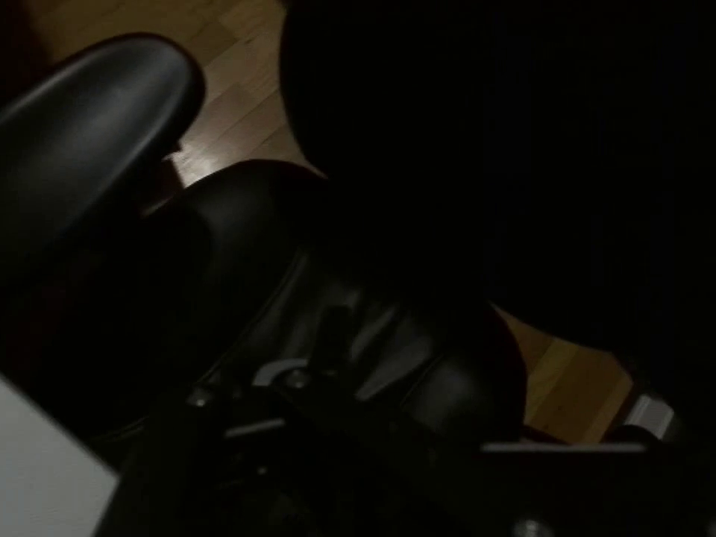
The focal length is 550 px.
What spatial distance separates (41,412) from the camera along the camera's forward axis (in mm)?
331

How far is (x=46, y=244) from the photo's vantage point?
36.8cm

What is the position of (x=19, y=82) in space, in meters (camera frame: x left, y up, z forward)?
(0.660, 0.364, 1.115)

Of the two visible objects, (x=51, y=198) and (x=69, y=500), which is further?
(x=51, y=198)

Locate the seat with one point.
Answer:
[395, 350]

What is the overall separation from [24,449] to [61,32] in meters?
1.099

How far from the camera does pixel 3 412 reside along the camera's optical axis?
0.323 meters

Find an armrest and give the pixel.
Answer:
(90, 127)

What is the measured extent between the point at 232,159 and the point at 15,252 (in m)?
0.847

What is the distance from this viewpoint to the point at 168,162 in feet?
3.750

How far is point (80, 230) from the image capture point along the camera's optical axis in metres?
0.379

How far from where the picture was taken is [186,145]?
1.161m

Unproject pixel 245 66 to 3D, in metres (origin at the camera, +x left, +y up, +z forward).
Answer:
(0.248, 0.446, 1.231)

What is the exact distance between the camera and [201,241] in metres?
0.605

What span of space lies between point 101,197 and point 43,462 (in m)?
0.170

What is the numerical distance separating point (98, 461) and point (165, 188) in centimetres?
87.8

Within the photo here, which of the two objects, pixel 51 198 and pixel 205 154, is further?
pixel 205 154

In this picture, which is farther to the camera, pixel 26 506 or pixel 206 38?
pixel 206 38

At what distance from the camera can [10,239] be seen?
366mm
